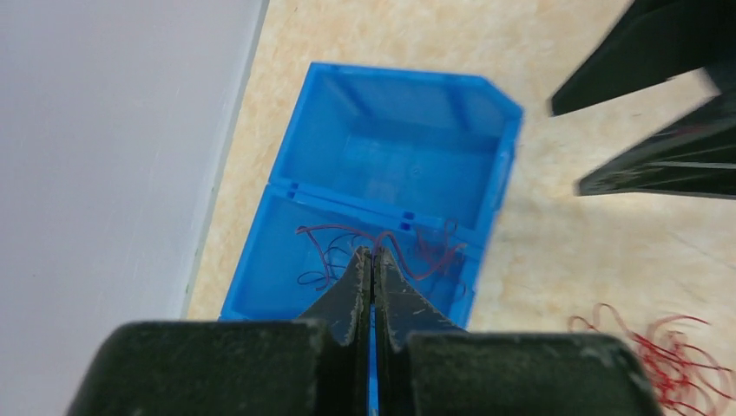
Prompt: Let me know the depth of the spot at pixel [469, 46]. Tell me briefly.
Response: Somewhere near 493 mm.

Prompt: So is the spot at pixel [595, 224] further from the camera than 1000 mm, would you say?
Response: No.

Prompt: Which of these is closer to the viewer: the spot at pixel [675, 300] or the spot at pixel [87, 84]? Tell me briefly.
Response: The spot at pixel [675, 300].

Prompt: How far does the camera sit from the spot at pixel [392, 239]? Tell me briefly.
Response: I'd say 451 mm.

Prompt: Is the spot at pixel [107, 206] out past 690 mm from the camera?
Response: No.

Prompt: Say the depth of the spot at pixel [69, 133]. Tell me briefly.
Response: Around 438 mm.

